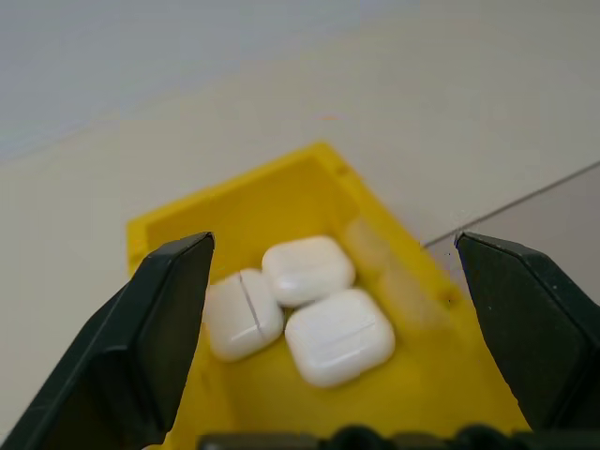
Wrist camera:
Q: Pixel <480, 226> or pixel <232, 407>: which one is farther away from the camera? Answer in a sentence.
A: Of pixel <480, 226> and pixel <232, 407>, the one with the larger depth is pixel <480, 226>.
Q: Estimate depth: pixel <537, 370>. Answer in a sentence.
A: The distance between the lens and pixel <537, 370> is 2.7 inches.
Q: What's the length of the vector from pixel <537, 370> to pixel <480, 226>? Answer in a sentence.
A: Pixel <480, 226> lies at a distance from pixel <537, 370> of about 7.6 inches.
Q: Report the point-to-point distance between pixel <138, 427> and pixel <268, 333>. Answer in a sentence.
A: The distance separating pixel <138, 427> and pixel <268, 333> is roughly 5.5 inches.
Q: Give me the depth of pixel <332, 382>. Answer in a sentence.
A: From where the picture was taken, pixel <332, 382> is about 6.9 inches away.
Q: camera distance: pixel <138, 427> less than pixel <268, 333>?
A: yes
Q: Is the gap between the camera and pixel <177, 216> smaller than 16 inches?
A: yes
